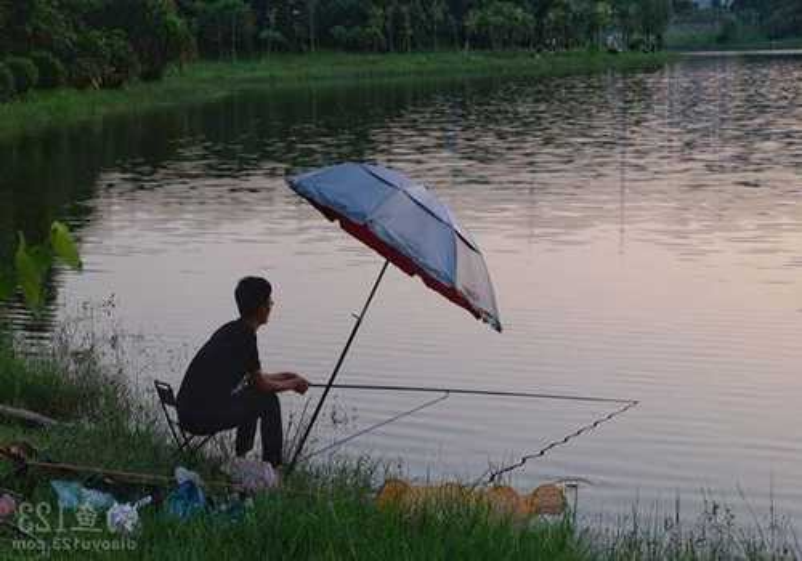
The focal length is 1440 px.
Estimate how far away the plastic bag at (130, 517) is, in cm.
692.6
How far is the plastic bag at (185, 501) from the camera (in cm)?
728.5
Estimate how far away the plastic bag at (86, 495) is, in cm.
736.7
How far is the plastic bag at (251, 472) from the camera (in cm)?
801.6
